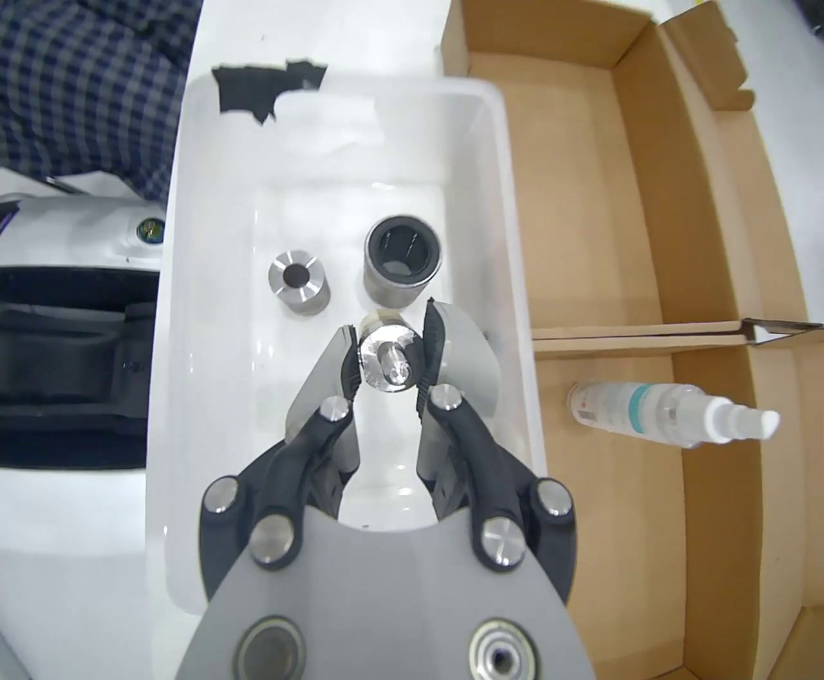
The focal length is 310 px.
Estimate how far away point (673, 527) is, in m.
0.261
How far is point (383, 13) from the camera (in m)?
0.305
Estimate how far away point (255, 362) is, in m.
0.242
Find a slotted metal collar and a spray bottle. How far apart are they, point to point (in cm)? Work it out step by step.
Slotted metal collar: pixel (297, 279), depth ≈ 21.0 cm
Spray bottle: pixel (650, 412), depth ≈ 18.5 cm
Gap in the image plane ≈ 24.5 cm
Depth gap = 21.0 − 18.5 = 2.5 cm
Total distance = √(gap in the image plane² + depth gap²) = √(24.5² + 2.5²) = 24.6 cm
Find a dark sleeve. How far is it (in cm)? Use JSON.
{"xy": [403, 260], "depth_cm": 23.3}
